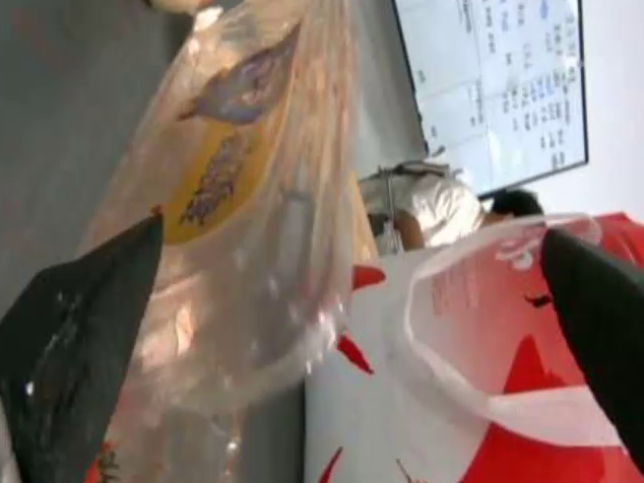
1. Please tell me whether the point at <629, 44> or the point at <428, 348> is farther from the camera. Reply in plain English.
My answer is the point at <629, 44>.
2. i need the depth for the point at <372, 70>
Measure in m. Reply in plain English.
Somewhere near 3.2 metres.
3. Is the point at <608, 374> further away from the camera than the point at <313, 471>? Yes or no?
No.
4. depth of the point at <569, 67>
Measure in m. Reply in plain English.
2.8 metres from the camera.
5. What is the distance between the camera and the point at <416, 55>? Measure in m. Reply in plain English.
Looks like 3.1 metres.
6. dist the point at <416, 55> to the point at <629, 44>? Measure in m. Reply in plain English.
approx 1.1 metres
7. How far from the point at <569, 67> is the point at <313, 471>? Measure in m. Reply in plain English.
Around 3.0 metres, point to point.
